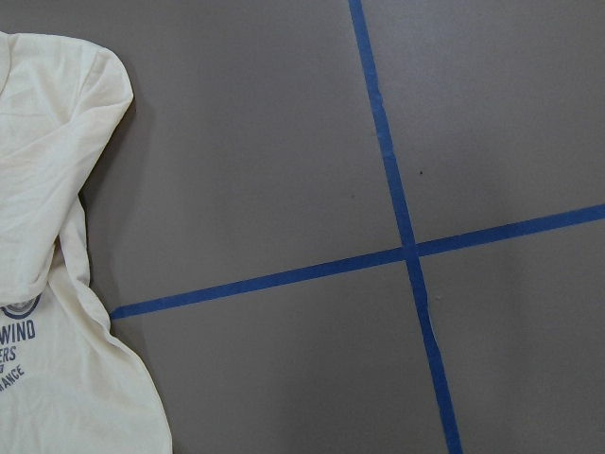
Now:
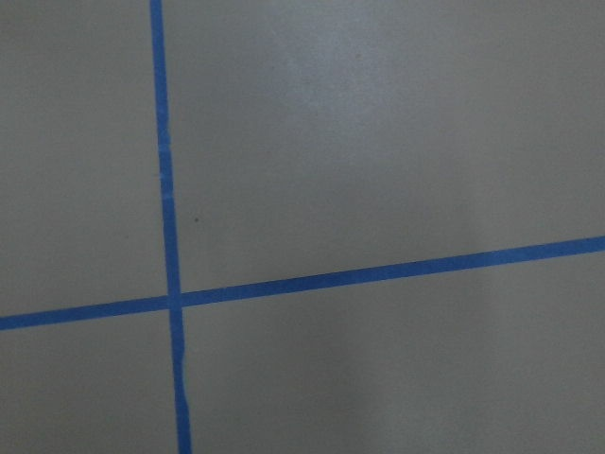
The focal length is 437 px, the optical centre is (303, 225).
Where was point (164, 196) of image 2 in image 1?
[385, 153]
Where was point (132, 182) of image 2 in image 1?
[351, 144]
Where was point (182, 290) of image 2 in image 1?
[417, 241]
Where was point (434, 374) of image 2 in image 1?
out of view
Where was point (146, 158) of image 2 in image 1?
[361, 120]
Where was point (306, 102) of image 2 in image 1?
[520, 43]
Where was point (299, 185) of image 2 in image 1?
[524, 126]
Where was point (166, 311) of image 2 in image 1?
[403, 262]
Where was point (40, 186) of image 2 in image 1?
[262, 159]
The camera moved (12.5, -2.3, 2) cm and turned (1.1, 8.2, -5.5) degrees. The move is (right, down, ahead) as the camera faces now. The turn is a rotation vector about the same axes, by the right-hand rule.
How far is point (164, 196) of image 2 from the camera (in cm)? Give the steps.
Match in image 1: (385, 153)
Lens distortion: small
Without the rotation = (385, 153) rotated by (-1.1, -8.2, 5.5) degrees = (327, 168)
Parallax in x = 327 − 164 = 163 px
Pixels from centre = 327 − 303 = 24 px
Depth = (focal length × move right − pixels from centre × move ahead) ÷ parallax = (437 × 12.5 − 24 × 2) ÷ 163 = (5462.5 − 48) ÷ 163 = 5414.5 ÷ 163 = 33.2 cm
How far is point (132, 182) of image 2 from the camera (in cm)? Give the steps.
Match in image 1: (351, 144)
Lens distortion: small
Without the rotation = (351, 144) rotated by (-1.1, -8.2, 5.5) degrees = (295, 155)
Parallax in x = 295 − 132 = 163 px
Pixels from centre = 295 − 303 = -8 px
Depth = (focal length × move right − pixels from centre × move ahead) ÷ parallax = (437 × 12.5 − (-8) × 2) ÷ 163 = (5462.5 − (-16)) ÷ 163 = 5478.5 ÷ 163 = 33.6 cm
